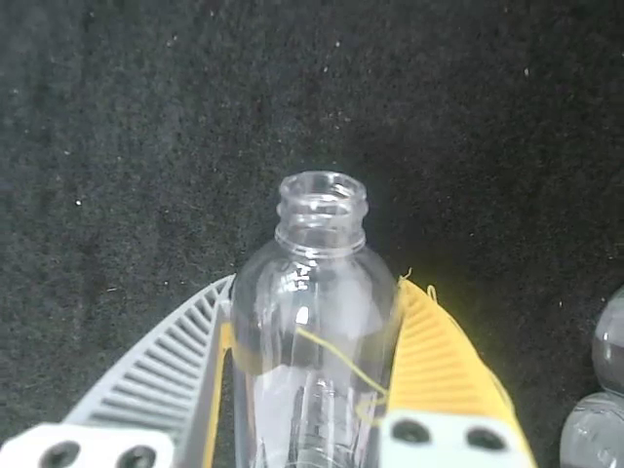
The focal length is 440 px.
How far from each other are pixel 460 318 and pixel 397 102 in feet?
0.23

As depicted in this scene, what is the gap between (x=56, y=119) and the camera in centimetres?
12.2

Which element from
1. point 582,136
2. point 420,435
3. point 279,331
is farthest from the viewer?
point 582,136

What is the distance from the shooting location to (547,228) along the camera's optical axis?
0.437ft

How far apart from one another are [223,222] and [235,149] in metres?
0.02

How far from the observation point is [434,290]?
5.49 inches

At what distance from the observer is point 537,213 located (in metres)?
0.13

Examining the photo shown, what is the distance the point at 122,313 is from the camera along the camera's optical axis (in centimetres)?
14.1

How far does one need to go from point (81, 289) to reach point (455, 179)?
0.12 m

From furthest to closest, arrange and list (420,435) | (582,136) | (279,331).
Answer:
(582,136)
(279,331)
(420,435)

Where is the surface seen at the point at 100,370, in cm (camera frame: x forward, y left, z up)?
(14.8, 6.6, -4.7)

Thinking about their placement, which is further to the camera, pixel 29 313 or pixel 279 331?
pixel 29 313

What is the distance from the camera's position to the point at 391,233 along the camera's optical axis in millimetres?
133

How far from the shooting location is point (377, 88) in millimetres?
120

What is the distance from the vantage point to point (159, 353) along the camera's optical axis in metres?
0.09

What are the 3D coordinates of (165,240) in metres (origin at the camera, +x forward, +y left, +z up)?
(0.133, 0.040, -0.004)

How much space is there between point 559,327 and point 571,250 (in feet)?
0.09

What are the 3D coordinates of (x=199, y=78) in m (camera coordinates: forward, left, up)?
(0.118, 0.027, 0.040)

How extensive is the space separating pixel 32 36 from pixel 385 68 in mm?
92

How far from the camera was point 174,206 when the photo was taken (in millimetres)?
129

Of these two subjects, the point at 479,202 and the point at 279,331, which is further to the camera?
the point at 479,202

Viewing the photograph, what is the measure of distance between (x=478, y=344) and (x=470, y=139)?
0.07 m
